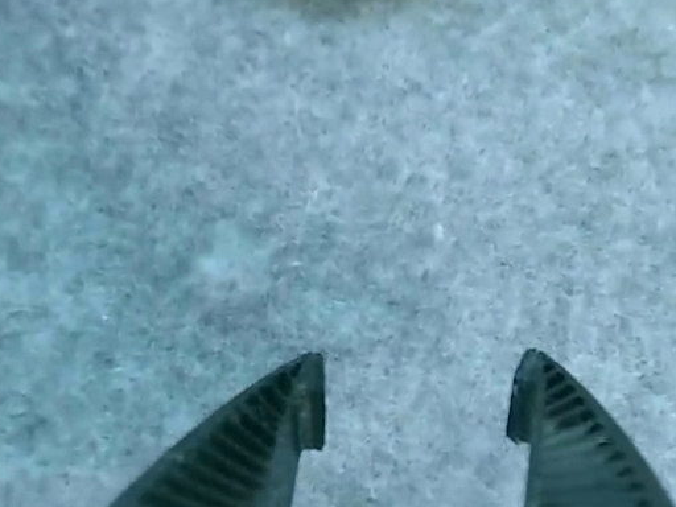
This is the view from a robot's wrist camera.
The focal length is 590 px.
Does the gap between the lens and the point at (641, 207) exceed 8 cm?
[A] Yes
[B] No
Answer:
A
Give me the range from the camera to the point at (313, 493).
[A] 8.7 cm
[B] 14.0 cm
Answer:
B
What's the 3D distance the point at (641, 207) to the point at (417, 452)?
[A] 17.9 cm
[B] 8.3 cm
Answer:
B
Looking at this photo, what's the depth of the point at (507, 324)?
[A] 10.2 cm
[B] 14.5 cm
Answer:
B
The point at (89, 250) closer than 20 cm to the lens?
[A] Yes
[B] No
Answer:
A
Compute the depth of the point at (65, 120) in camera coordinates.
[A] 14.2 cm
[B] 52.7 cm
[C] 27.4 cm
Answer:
A
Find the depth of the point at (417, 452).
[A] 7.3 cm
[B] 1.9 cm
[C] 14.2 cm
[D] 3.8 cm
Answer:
C
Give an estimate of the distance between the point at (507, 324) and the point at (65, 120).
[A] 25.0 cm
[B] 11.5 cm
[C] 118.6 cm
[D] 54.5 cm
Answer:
B
